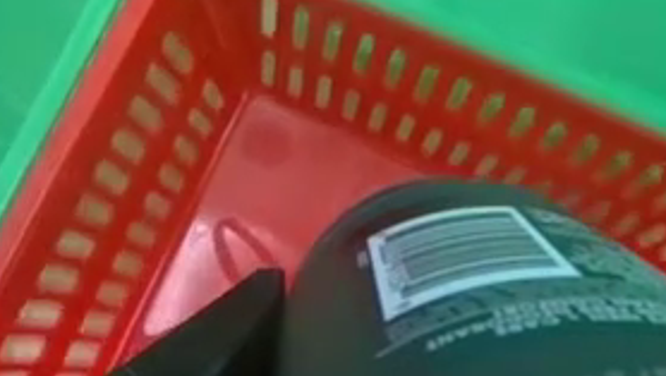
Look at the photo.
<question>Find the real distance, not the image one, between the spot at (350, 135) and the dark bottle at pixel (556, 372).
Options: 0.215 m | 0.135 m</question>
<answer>0.135 m</answer>
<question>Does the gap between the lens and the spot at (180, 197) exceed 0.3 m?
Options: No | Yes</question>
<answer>No</answer>
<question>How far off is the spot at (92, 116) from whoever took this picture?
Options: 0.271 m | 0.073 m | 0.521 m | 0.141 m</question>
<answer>0.141 m</answer>
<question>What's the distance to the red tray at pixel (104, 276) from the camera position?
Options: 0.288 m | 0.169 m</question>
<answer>0.169 m</answer>
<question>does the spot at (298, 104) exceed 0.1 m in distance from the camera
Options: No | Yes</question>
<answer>Yes</answer>
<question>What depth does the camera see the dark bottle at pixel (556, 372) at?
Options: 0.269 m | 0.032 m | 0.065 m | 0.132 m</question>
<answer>0.065 m</answer>
